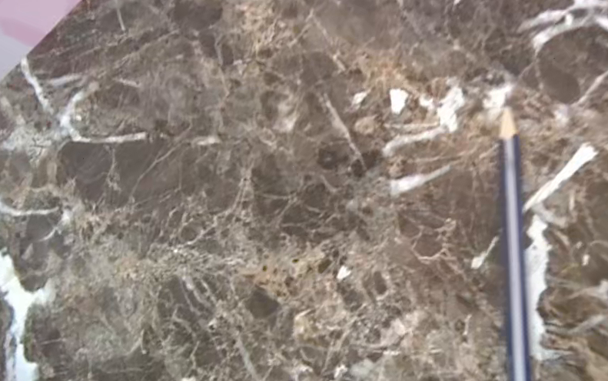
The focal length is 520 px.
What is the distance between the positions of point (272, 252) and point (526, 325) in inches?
3.85

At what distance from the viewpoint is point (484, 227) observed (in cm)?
16.5

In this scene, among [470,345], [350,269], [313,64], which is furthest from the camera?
[313,64]

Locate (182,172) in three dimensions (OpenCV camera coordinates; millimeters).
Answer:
(-47, -5, 242)

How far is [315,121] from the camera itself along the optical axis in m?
0.22

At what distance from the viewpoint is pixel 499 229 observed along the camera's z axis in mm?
162

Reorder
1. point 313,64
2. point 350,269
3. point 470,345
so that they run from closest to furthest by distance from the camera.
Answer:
1. point 470,345
2. point 350,269
3. point 313,64

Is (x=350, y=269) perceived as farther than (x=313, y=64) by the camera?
No

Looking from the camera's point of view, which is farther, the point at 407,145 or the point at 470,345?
the point at 407,145

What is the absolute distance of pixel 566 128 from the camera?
0.545ft

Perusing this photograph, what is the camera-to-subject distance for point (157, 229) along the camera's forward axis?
0.768 ft

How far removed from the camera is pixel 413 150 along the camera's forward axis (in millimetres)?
192

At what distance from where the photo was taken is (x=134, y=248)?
9.26 inches

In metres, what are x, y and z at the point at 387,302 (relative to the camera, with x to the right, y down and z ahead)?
(0.028, 0.035, 0.170)

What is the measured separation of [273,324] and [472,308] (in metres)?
0.07

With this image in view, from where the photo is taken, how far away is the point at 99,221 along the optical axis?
0.826 ft

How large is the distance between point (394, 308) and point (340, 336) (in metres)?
0.02

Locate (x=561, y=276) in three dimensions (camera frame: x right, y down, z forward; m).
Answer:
(0.079, 0.024, 0.145)

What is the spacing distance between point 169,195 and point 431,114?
11.4cm

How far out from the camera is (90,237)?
250mm

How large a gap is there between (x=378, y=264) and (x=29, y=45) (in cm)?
32.7

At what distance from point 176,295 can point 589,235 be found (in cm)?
15.3
